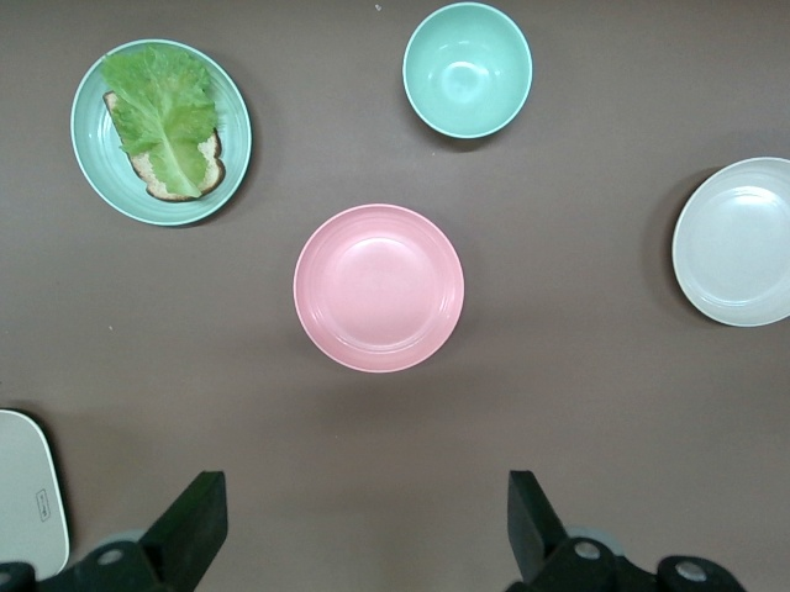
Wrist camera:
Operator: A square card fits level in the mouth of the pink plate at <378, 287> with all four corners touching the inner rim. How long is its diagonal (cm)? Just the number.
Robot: 18.4
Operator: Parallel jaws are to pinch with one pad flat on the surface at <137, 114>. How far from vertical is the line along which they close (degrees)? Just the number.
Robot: 11
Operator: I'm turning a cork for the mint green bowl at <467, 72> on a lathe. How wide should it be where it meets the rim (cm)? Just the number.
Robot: 12.7
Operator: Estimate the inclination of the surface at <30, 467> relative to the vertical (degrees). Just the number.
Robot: 89
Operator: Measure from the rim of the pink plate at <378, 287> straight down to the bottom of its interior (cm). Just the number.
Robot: 2.1
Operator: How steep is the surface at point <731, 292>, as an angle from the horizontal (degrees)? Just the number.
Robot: 4
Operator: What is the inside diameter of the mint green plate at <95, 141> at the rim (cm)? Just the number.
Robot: 18.0
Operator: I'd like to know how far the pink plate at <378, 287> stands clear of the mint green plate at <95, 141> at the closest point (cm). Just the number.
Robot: 10.1
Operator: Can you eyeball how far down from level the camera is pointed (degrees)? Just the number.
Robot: 82
